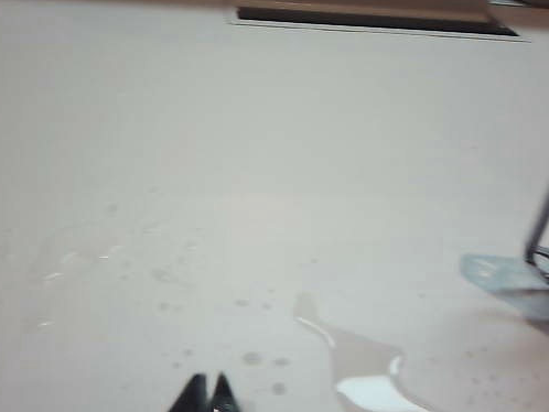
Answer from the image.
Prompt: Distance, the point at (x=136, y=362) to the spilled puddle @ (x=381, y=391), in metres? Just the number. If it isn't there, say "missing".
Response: 0.114

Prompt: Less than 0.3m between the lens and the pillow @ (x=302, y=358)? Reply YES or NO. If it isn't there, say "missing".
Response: missing

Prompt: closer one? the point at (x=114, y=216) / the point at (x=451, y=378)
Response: point at (x=451, y=378)

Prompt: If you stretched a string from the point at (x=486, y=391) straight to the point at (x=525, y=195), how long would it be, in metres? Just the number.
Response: 0.185

